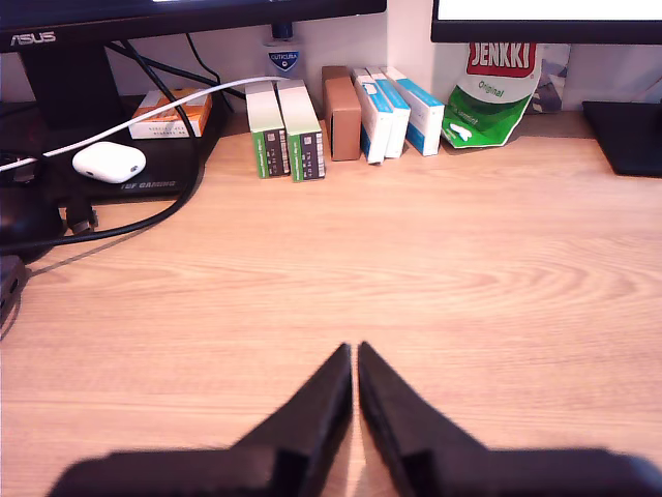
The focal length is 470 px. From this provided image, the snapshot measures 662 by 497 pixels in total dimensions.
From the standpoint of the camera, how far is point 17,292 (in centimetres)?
32.6

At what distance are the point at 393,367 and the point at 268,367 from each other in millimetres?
73

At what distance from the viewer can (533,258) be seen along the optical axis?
13.66 inches

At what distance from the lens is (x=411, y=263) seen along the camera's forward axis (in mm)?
347

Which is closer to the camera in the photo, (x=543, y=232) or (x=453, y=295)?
(x=453, y=295)

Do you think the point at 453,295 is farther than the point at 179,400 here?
Yes

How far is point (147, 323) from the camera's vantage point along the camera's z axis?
305 mm

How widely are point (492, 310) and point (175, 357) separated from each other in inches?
7.91

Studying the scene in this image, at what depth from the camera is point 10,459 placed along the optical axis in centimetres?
23.2

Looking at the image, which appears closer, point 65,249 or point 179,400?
point 179,400

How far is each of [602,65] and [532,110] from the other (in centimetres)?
9.0

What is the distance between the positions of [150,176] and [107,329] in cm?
18.2

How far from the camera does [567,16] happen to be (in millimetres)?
411

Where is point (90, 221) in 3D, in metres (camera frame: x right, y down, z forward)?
(-0.206, -0.030, 0.385)

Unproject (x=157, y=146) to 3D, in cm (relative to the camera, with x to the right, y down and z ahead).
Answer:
(-18.8, -11.3, 47.7)

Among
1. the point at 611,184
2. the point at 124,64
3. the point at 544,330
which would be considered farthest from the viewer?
the point at 124,64

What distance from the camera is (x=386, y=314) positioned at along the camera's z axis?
0.999 ft

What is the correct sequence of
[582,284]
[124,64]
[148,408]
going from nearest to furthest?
[148,408]
[582,284]
[124,64]

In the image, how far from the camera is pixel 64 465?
22.9 cm

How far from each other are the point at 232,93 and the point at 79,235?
28.0 centimetres

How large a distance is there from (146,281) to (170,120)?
0.720ft

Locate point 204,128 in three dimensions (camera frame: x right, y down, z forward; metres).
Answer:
(-0.151, -0.140, 0.509)

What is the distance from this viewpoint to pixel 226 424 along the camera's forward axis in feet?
0.802
